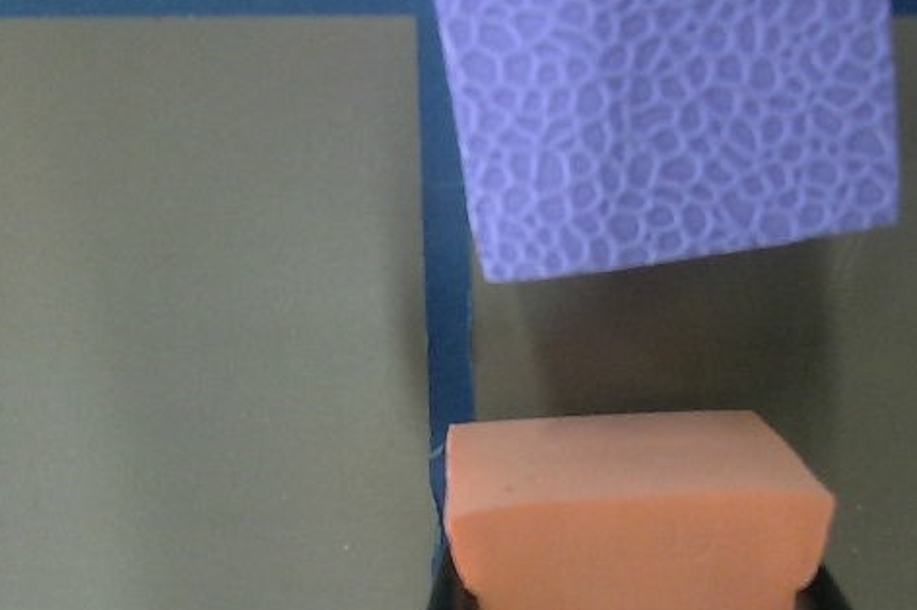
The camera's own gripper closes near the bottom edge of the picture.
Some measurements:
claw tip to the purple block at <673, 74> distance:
0.087 meters
